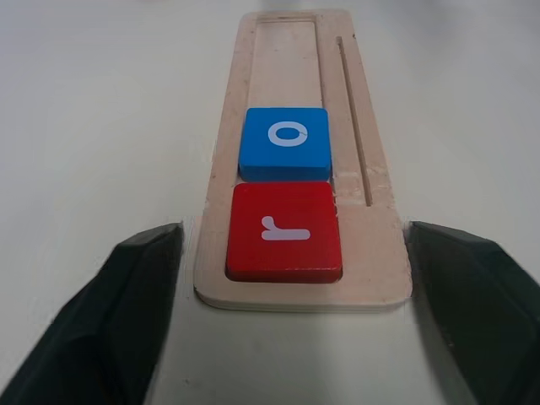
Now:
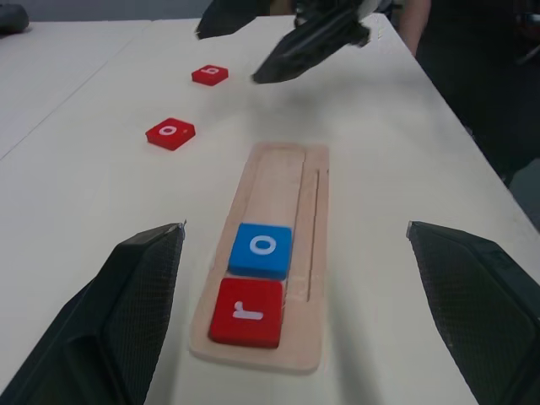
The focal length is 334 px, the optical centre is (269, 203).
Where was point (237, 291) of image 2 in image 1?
[262, 202]
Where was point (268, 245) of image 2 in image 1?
[296, 133]
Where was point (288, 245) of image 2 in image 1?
[325, 131]
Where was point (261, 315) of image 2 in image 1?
[306, 232]
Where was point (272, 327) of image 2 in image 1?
[329, 248]
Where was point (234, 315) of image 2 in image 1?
[264, 236]
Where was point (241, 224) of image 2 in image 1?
[249, 110]
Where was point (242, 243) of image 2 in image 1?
[255, 134]
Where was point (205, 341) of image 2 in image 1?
[221, 280]
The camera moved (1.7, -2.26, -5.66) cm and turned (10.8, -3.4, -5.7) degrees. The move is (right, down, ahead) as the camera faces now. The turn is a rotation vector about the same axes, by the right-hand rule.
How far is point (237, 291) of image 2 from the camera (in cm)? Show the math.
In image 1: (262, 202)
Lens distortion: small
With the camera's turn undone = (262, 202) rotated by (-10.8, 3.4, 5.7) degrees = (279, 266)
Shift in x = 279 - 237 = 42 px
Pixels from centre = 279 - 269 = 10 px
Depth = (focal length * move right - pixels from centre * move ahead) / shift = (334 * 1.7 - 10 * (-5.66)) / 42 = (567.8 - (-56.6)) / 42 = 624.4 / 42 = 14.9 cm
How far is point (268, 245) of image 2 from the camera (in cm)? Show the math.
In image 1: (296, 133)
Lens distortion: small
With the camera's turn undone = (296, 133) rotated by (-10.8, 3.4, 5.7) degrees = (319, 201)
Shift in x = 319 - 268 = 51 px
Pixels from centre = 319 - 269 = 50 px
Depth = (focal length * move right - pixels from centre * move ahead) / shift = (334 * 1.7 - 50 * (-5.66)) / 51 = (567.8 - (-283)) / 51 = 850.8 / 51 = 16.7 cm
